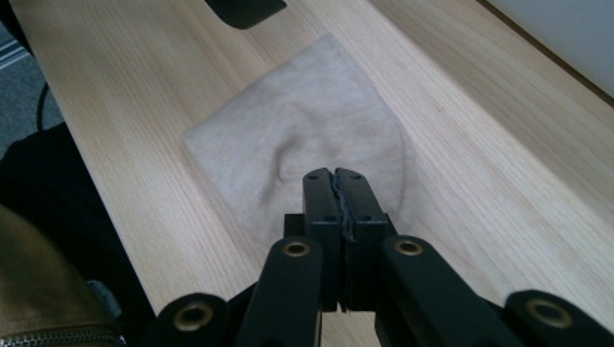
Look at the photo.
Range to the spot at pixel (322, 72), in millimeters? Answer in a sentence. The spot at pixel (322, 72) appears at a camera distance of 170 mm.
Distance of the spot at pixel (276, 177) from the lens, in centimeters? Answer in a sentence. Measured from the camera, the spot at pixel (276, 177) is 15.3 cm away.
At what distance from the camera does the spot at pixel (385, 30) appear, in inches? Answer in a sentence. In this image, the depth of the spot at pixel (385, 30) is roughly 6.9 in.
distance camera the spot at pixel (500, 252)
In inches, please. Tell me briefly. The depth of the spot at pixel (500, 252) is 5.3 in.
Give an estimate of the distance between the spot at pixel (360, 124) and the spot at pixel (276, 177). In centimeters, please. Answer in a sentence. The spot at pixel (276, 177) lies at a distance from the spot at pixel (360, 124) of about 4.8 cm.
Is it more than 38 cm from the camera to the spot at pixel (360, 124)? Nope
